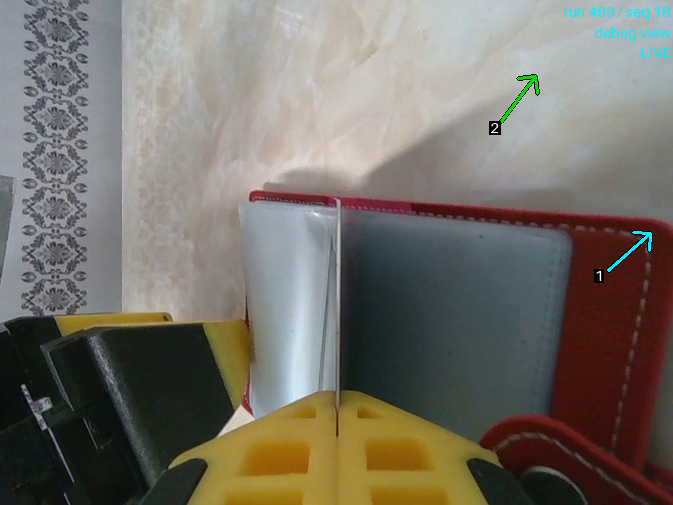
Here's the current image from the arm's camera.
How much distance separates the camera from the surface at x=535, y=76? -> Its depth is about 8.7 cm.
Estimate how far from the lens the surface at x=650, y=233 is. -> 6.9 cm, roughly.
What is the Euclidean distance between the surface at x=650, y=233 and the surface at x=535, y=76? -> Close to 4.1 cm.
